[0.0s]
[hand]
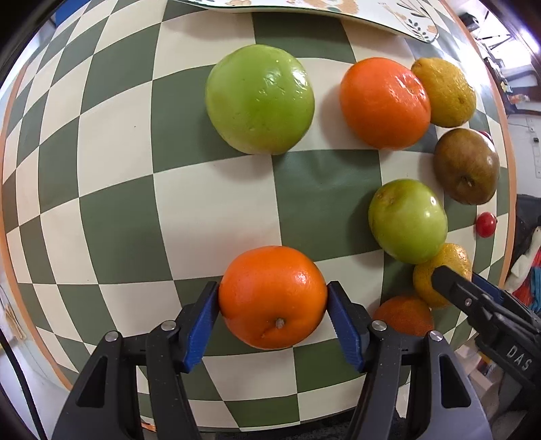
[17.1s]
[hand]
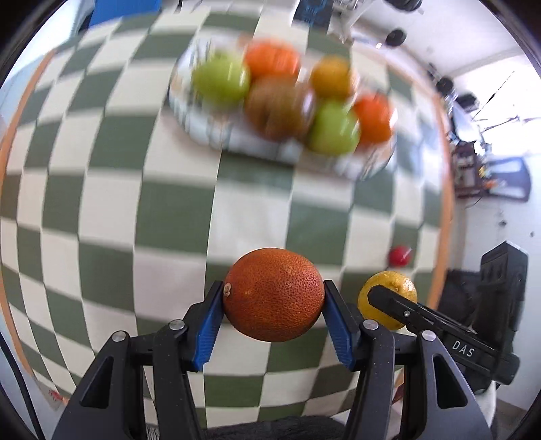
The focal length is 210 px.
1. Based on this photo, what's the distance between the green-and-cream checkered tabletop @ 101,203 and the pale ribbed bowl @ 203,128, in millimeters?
They're about 133 mm apart.
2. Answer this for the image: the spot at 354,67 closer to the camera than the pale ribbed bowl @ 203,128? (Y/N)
N
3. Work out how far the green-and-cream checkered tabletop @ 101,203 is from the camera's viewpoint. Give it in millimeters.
About 160 mm from the camera.
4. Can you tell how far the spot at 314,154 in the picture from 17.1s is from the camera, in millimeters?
About 220 mm.
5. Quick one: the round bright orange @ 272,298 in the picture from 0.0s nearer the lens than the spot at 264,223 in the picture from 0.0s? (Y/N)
Y
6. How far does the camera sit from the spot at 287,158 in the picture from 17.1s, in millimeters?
It's about 211 mm away.
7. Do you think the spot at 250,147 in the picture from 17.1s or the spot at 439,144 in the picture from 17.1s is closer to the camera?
The spot at 250,147 in the picture from 17.1s.
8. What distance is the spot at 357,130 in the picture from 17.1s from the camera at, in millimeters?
The depth is 189 mm.
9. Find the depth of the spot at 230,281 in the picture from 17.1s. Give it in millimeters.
About 101 mm from the camera.
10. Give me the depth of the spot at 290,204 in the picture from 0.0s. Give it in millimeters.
Looks like 114 mm.
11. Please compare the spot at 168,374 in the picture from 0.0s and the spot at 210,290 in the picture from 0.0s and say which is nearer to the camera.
Closer: the spot at 168,374 in the picture from 0.0s
